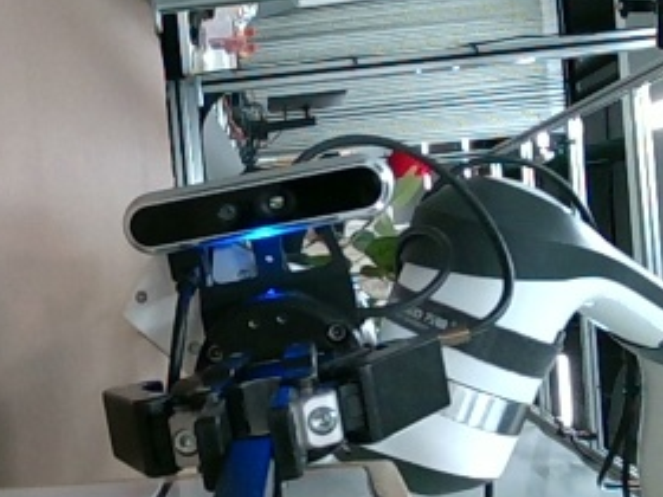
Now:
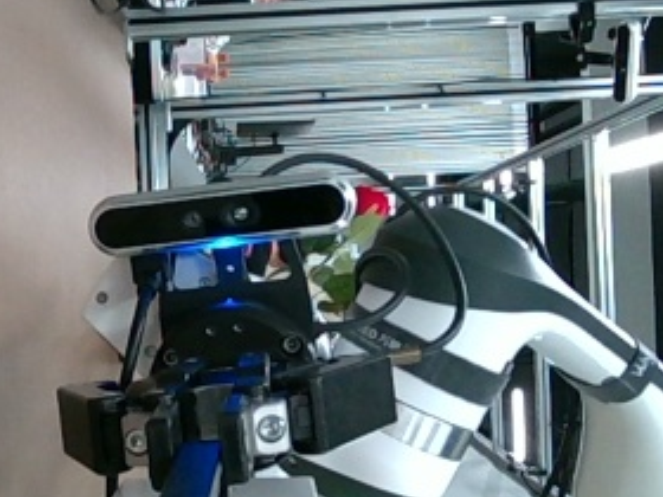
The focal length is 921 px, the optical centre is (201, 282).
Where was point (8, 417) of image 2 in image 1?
[56, 396]
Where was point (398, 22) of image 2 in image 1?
out of view
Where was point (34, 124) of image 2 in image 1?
[68, 99]
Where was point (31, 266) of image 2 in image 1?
[72, 243]
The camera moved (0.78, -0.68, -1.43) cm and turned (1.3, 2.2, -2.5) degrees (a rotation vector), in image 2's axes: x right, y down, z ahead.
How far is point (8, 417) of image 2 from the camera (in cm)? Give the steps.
Same point in image 1: (56, 396)
Lens distortion: small
Without the rotation = (56, 396) rotated by (-1.3, -2.2, 2.5) degrees = (14, 411)
Shift in x = 14 - 8 = 6 px, too small to triangulate
Depth ~ 66.0 cm
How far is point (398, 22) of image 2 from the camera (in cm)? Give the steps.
Same point in image 1: out of view, so can't triangulate
Depth ~ 138.2 cm
